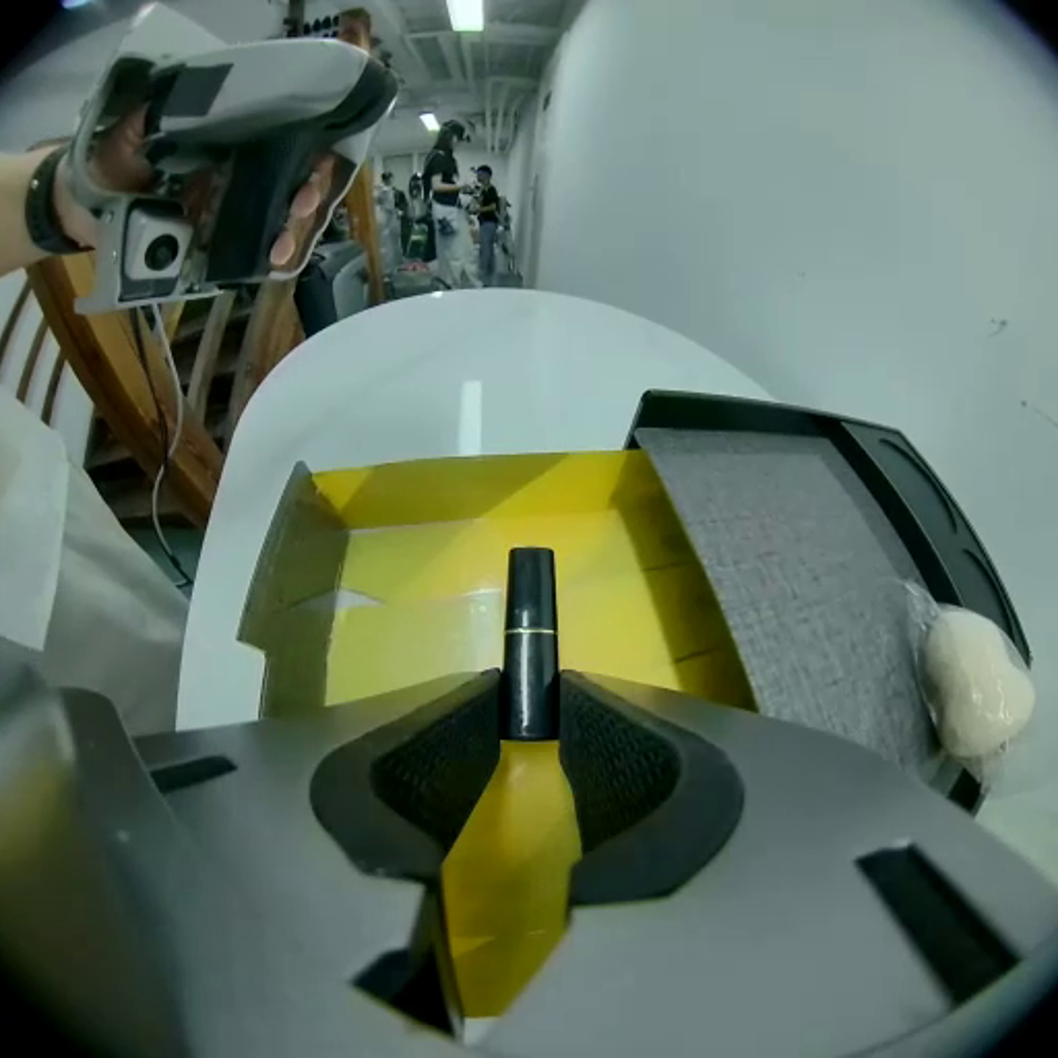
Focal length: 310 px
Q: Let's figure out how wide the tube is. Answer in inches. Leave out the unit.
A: 0.8
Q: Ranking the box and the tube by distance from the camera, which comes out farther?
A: box
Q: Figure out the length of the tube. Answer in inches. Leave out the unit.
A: 3.1
